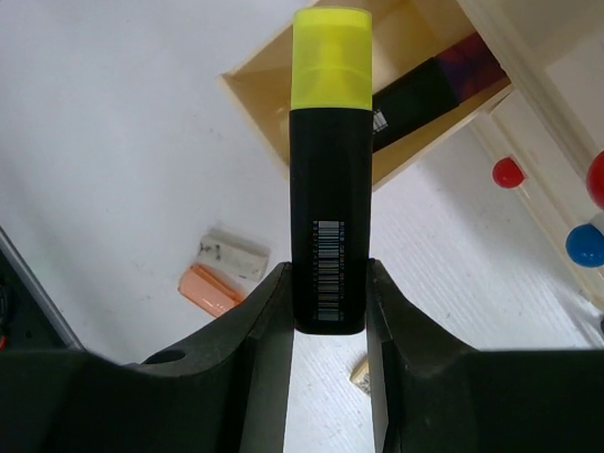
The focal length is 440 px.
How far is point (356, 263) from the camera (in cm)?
13.9
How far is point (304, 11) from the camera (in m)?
0.14
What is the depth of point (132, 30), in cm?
34.3
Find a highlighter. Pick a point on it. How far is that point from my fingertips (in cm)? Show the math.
Where the fingertips would meet: at (332, 269), depth: about 14.9 cm
Highlighter: at (331, 165), depth: about 13.7 cm
Ahead = object depth - fingertip depth = 13.7 - 14.9 = -1.2 cm
Right of the fingertips: about 0.0 cm
Down from the fingertips: about -3.4 cm
Straight-line distance = sqrt(ahead^2 + right^2 + down^2) = sqrt((-1.2)^2 + 0.0^2 + (-3.4)^2) = 3.6 cm
